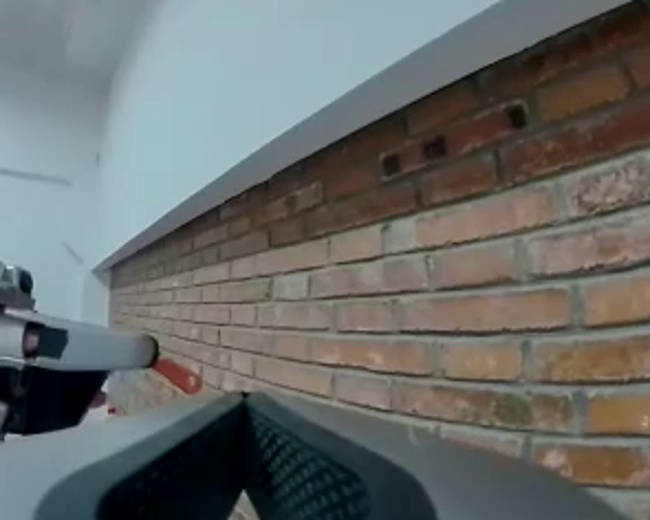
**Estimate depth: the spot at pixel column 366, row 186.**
0.56 m.

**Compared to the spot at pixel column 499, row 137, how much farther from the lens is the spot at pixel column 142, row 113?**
0.82 m.

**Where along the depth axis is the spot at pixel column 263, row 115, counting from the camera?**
0.53 m.

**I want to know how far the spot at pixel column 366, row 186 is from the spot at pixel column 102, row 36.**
2.60 m.

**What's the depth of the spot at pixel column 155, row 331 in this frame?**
1.28 m.

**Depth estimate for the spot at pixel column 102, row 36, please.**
1.79 m.

